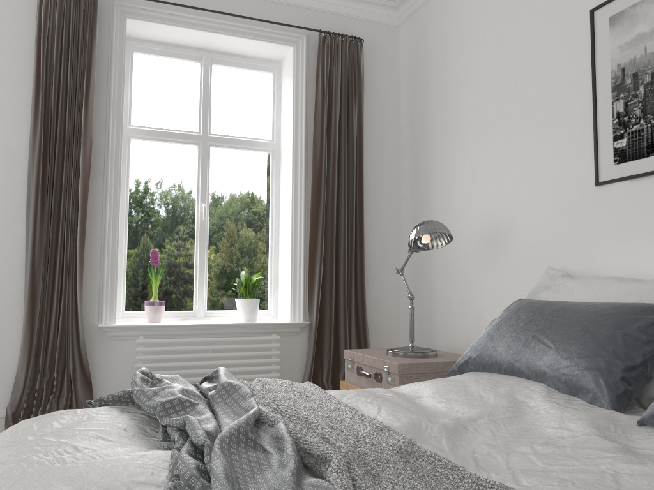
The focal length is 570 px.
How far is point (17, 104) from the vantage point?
10.8 feet

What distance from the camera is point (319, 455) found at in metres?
1.13

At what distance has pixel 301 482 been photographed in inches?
41.5

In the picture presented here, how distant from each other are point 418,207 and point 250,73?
1600 millimetres

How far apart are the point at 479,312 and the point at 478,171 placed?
824 mm

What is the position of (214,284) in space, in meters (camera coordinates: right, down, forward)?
(-0.80, 0.28, 4.01)

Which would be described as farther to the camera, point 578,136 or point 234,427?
point 578,136

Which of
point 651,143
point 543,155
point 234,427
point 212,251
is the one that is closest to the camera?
point 234,427

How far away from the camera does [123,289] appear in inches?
148

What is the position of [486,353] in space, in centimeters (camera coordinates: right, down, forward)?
(60, 40, 212)

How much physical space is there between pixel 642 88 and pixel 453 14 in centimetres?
162

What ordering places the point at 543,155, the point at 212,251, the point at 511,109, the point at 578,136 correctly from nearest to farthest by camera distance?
the point at 578,136 → the point at 543,155 → the point at 511,109 → the point at 212,251

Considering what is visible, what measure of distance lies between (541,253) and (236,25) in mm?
2484

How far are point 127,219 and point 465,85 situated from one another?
2357 millimetres

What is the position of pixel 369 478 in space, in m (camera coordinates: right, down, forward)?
(0.08, 0.43, 1.03)

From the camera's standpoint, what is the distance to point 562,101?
273 cm

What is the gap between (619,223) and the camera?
2398mm

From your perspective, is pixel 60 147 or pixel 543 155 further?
pixel 60 147

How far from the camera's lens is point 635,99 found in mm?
2338

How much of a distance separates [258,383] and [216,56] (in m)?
2.85

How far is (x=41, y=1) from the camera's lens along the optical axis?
3316mm

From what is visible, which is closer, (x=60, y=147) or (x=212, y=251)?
(x=60, y=147)

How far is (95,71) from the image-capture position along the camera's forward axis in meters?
3.38
